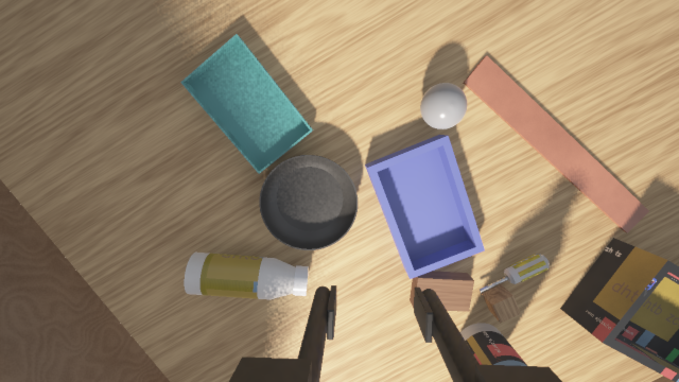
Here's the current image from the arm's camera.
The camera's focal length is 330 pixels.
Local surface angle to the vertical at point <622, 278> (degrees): 0
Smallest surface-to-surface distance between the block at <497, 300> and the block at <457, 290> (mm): 21
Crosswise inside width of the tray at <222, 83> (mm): 65
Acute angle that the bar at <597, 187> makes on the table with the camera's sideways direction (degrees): 39
